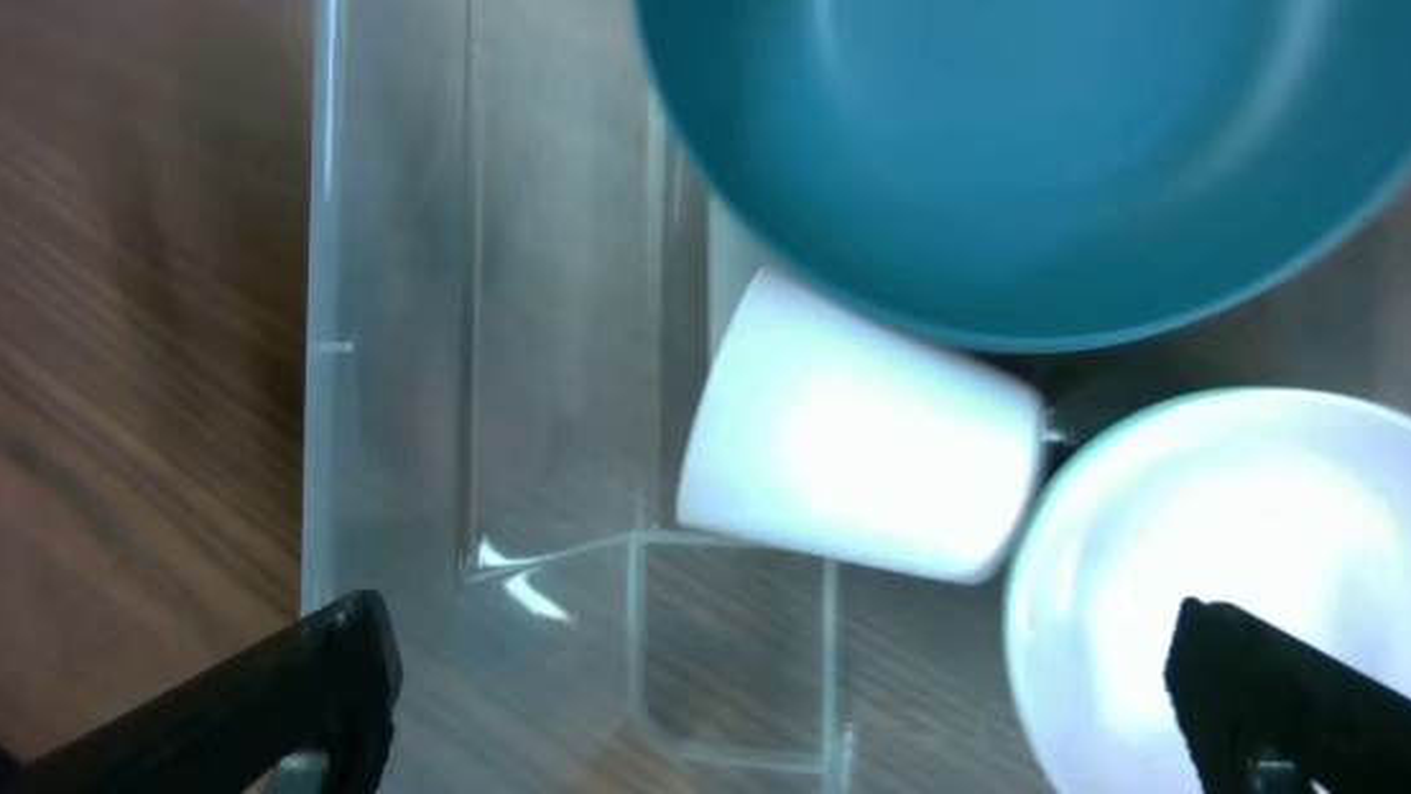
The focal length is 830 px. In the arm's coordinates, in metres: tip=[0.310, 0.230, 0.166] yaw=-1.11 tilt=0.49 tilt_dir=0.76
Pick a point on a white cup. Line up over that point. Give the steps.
White cup: at (866, 445)
Where the gripper would land: (876, 491)
Gap right in the picture: about -0.002 m
Gap up in the picture: about 0.011 m
Picture right, in the arm's axes = (cos(yaw), sin(yaw)) = (cos(-1.11), sin(-1.11)) = (0.445, -0.896)
Picture up, in the arm's axes = (-sin(yaw), cos(yaw)) = (0.896, 0.445)
Move = gap right * picture right + gap up * picture up = -0.002 * (0.445, -0.896) + 0.011 * (0.896, 0.445) = (0.009, 0.007) m
Target = tip + move = (0.310, 0.230) + (0.009, 0.007) = (0.319, 0.237) m
Length of the move = sqrt(0.009^2 + 0.007^2) = 0.011 m
Lined up already (within 0.02 m)? 0.011 < 0.02, so yes
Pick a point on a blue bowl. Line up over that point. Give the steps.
Blue bowl: at (1057, 93)
Where the gripper would land: (876, 491)
Gap right in the picture: about 0.050 m
Gap up in the picture: about 0.109 m
Picture right, in the arm's axes = (cos(yaw), sin(yaw)) = (cos(-1.11), sin(-1.11)) = (0.445, -0.896)
Picture up, in the arm's axes = (-sin(yaw), cos(yaw)) = (0.896, 0.445)
Move = gap right * picture right + gap up * picture up = 0.050 * (0.445, -0.896) + 0.109 * (0.896, 0.445) = (0.120, 0.004) m
Target = tip + move = (0.310, 0.230) + (0.120, 0.004) = (0.430, 0.234) m
Length of the move = sqrt(0.120^2 + 0.004^2) = 0.120 m
Lined up already (within 0.02 m)? 0.120 >= 0.02, so no
